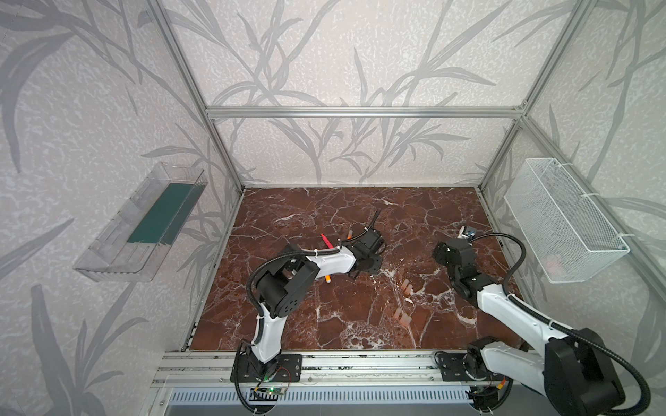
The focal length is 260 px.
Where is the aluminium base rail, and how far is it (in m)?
(293, 378), 0.732 m
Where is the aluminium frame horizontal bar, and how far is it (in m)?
(211, 112), 0.954 m
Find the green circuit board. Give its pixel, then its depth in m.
(261, 390), 0.720 m
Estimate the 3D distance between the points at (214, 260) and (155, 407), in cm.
47.7
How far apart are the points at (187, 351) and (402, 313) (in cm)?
68.9
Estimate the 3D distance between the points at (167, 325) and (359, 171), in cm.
92.3
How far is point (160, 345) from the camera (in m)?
0.775
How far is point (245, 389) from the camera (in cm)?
72.3
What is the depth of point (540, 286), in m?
0.920
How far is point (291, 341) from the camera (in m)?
0.804
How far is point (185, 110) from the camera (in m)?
0.881
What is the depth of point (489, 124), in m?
1.035
